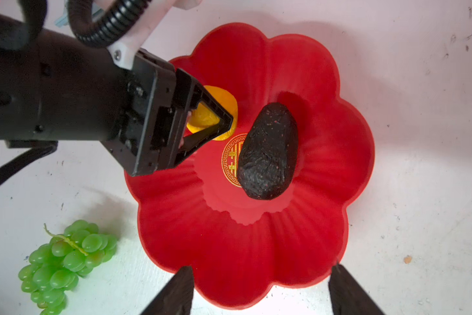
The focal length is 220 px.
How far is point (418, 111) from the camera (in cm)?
21.3
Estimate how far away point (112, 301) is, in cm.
29.7
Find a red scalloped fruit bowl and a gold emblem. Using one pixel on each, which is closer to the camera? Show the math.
Red scalloped fruit bowl: pixel (251, 245), depth ≈ 23.5 cm
Gold emblem: pixel (231, 151), depth ≈ 26.4 cm
Depths: 23.5 < 26.4
Answer: red scalloped fruit bowl
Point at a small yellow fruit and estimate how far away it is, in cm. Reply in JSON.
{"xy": [203, 119], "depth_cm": 20.3}
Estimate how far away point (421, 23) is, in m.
0.219
